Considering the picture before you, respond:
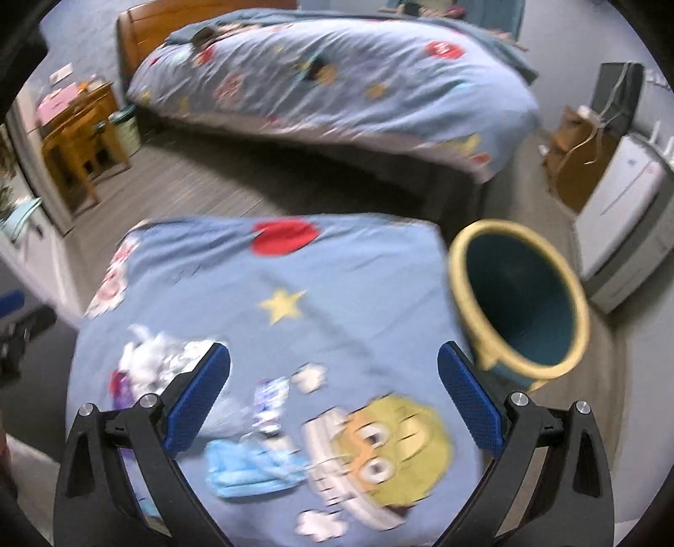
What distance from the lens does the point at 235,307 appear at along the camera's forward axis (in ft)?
0.96

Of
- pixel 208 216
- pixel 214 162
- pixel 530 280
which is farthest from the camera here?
pixel 214 162

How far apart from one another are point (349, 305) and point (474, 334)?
0.15 meters

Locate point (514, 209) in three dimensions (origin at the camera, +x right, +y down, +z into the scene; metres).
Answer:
(0.725, -0.266, 0.832)

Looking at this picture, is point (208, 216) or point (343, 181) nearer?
point (208, 216)

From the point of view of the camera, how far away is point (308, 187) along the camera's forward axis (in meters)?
0.80

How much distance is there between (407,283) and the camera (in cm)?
31.4

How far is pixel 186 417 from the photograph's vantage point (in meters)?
0.07

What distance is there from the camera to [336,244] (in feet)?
1.13

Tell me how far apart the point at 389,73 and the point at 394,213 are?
0.42 meters

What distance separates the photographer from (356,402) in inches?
9.25

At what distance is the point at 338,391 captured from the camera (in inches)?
9.53

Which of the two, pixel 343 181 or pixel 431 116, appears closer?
pixel 431 116

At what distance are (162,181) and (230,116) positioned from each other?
42.1cm

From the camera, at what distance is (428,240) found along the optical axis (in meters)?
0.36

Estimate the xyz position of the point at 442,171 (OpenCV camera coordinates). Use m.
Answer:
(0.223, -0.212, 0.465)

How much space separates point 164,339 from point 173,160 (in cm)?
106.2

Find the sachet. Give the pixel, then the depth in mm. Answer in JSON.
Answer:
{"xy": [270, 404], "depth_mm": 231}
